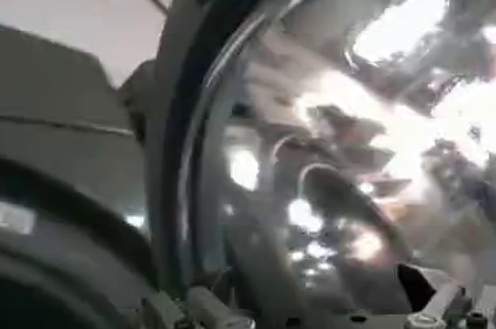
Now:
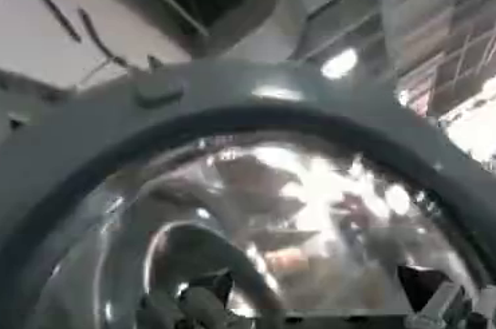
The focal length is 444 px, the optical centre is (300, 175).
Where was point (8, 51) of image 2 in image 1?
[127, 44]
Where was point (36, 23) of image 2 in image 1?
[143, 15]
